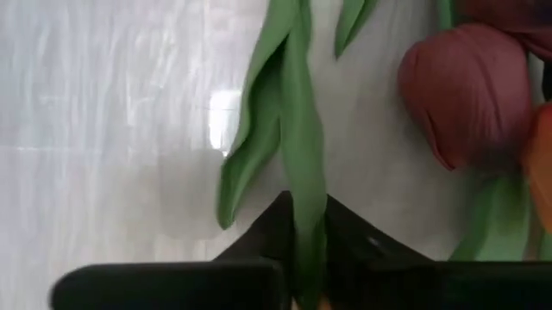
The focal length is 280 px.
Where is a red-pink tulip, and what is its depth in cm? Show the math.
Pixel: (464, 89)
Edge pixels: (460, 26), (469, 164)
Size in the image = sqrt((469 - 460)^2 + (164 - 26)^2) = 138 px
Physical size ≈ 4.2 cm
Distance from the camera = focal length * physical size / size in the image = 280 * 4.2 / 138 = 8.5 cm
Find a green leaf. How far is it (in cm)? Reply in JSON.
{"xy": [348, 30], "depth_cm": 9.9}
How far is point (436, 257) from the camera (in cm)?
11.2
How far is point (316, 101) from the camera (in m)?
0.105
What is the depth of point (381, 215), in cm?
11.1
